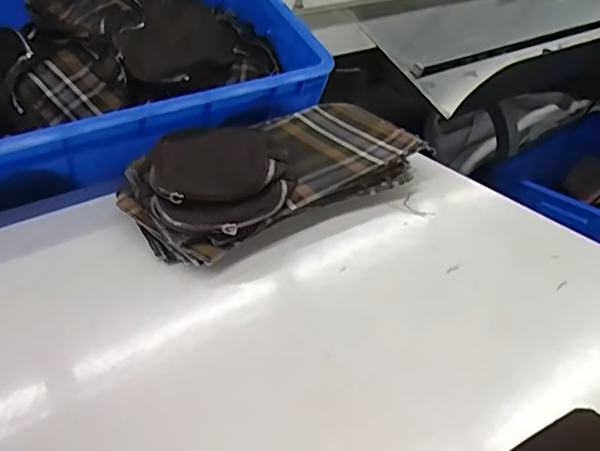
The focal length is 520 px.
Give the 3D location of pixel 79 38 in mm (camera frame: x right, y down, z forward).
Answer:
(-274, -232, 653)

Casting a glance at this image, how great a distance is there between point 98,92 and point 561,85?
98.7cm

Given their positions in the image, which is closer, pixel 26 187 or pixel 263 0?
pixel 26 187

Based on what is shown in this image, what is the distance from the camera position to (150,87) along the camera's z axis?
2.083 ft

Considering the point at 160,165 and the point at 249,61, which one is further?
the point at 249,61

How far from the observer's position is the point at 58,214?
52.6 cm

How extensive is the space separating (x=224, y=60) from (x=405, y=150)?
279 mm

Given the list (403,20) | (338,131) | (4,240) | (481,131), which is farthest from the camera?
(481,131)

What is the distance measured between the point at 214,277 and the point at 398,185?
21.6 cm

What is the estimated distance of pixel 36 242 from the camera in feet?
1.589

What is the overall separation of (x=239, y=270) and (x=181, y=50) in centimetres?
33.7

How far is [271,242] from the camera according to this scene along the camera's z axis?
0.480m

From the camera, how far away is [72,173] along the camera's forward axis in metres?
0.560

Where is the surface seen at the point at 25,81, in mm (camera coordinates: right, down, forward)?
(-330, -172, 630)

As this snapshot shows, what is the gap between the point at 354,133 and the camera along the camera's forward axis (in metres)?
0.589

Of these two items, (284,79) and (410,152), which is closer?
(410,152)

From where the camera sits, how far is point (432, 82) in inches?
39.46

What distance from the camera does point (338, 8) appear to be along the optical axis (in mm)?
1124

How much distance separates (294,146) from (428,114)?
967mm

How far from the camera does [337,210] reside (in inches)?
20.26

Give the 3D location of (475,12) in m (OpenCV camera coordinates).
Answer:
(0.511, -0.619, 1.527)

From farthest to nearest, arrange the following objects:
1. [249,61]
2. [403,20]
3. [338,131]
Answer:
[403,20], [249,61], [338,131]

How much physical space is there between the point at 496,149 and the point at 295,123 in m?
0.816
